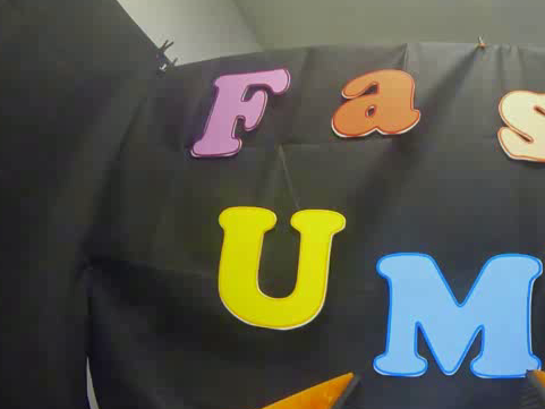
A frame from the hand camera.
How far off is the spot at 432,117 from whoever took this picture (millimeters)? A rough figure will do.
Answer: 807 mm
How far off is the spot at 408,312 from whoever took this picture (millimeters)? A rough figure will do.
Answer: 658 mm
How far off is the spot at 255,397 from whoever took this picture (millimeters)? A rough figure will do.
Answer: 737 mm
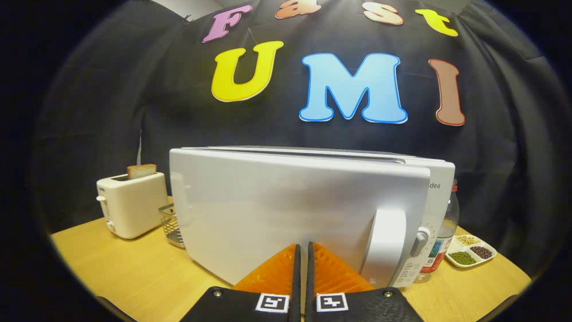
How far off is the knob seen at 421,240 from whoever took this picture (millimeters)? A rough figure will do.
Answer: 164 mm
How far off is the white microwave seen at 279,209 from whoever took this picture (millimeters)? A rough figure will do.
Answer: 143 mm
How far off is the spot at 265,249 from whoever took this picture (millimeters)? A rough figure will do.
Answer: 157 mm
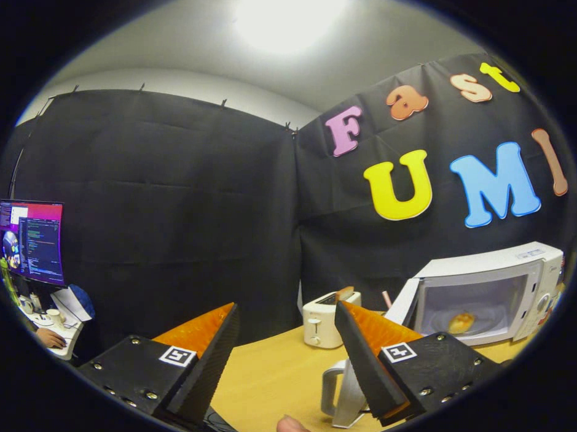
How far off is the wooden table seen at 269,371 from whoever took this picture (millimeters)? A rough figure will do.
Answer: 347 mm
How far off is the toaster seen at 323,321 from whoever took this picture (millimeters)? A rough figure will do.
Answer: 451 mm
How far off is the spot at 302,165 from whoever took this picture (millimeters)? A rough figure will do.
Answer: 1211 mm
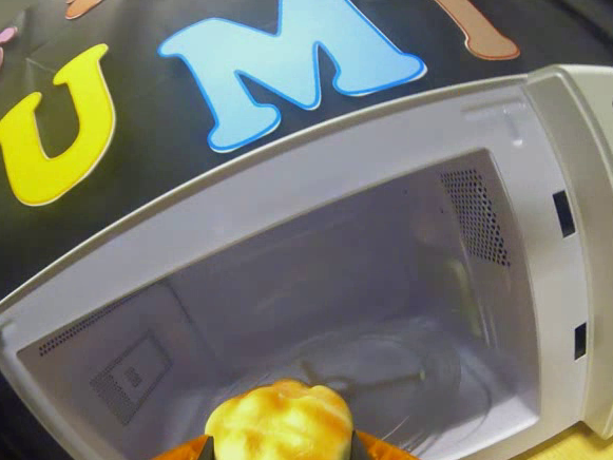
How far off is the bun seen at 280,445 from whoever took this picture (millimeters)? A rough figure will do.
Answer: 103 mm
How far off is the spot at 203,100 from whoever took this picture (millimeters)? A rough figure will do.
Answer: 470 mm
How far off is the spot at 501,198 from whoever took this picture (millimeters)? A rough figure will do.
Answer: 140 mm
